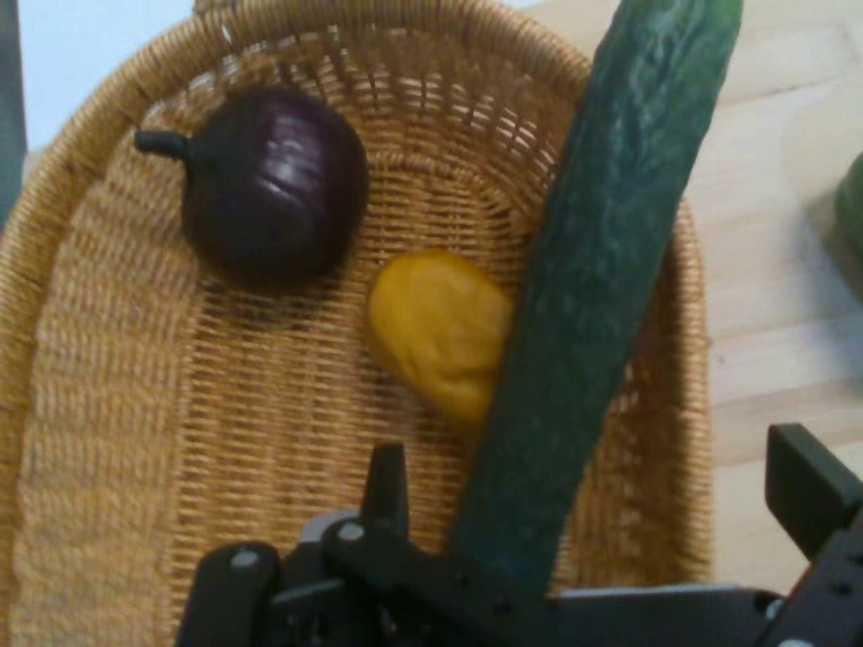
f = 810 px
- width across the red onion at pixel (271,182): 7.5 cm
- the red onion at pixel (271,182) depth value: 29.9 cm
